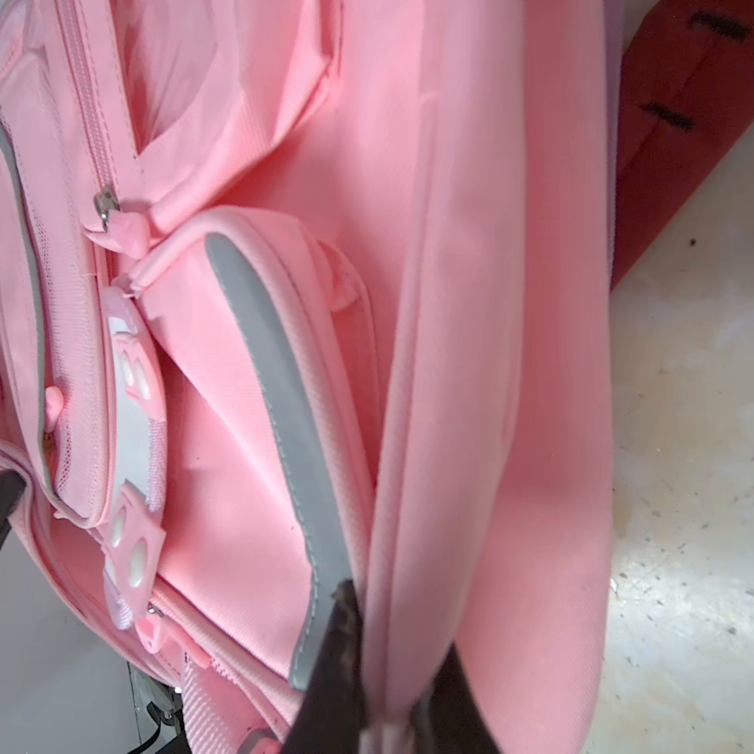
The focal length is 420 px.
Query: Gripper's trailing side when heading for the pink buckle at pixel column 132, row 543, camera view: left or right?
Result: right
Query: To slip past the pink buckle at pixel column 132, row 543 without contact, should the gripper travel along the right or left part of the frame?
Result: right
